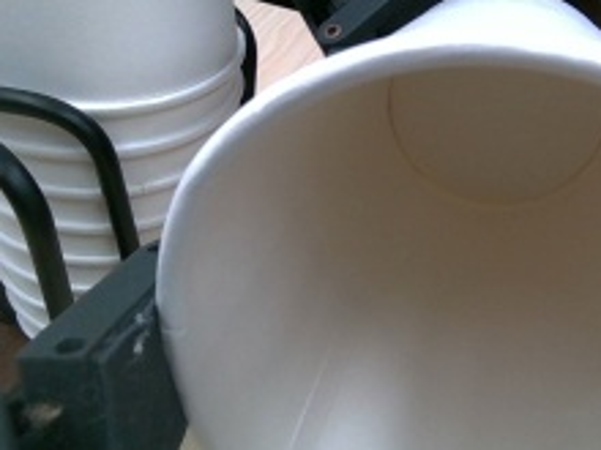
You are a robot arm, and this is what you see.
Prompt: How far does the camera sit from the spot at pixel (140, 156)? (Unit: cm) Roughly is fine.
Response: 18 centimetres

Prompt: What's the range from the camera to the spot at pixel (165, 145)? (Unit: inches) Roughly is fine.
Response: 7 inches

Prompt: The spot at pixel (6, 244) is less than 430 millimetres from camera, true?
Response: yes

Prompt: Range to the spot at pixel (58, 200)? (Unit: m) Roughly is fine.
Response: 0.19 metres

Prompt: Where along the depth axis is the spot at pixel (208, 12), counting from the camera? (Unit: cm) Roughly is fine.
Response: 18 centimetres

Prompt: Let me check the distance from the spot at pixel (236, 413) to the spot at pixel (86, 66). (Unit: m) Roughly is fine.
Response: 0.11 metres

